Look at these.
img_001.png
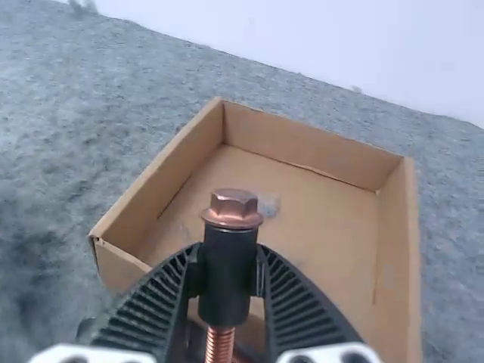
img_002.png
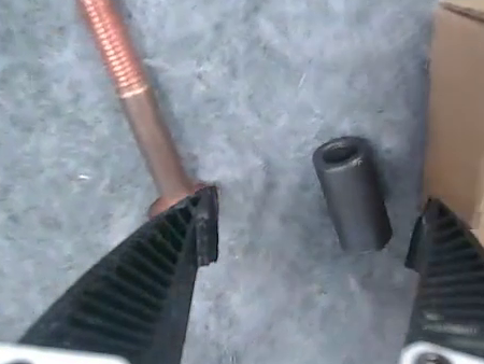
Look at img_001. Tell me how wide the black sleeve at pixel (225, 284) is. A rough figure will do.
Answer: Roughly 18mm.
